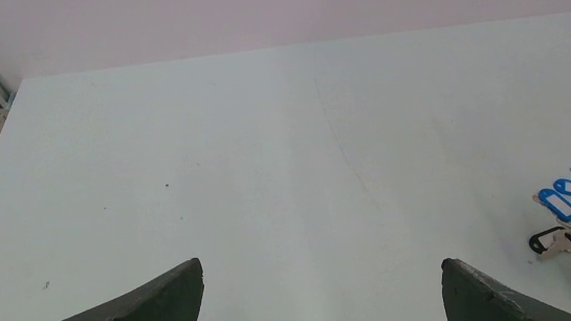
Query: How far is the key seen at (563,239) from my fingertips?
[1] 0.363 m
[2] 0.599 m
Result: 1
